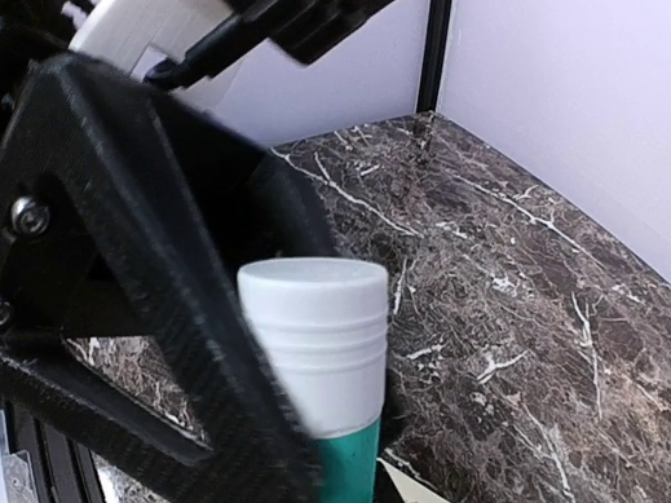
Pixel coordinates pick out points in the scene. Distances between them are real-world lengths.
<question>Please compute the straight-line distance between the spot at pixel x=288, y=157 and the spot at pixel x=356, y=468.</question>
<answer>63.4 cm</answer>
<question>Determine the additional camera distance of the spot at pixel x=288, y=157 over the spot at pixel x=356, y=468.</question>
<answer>60.4 cm</answer>
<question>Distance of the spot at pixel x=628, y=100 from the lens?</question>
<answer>51.4 cm</answer>
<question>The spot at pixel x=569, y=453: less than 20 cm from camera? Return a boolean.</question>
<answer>false</answer>
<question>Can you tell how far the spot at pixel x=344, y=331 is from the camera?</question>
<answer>6.1 cm</answer>
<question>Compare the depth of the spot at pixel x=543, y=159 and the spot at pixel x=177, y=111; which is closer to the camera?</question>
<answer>the spot at pixel x=177, y=111</answer>
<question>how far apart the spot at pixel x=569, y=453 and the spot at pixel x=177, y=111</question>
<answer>41.0 cm</answer>
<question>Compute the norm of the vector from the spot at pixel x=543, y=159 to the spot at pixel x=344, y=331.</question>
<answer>73.7 cm</answer>
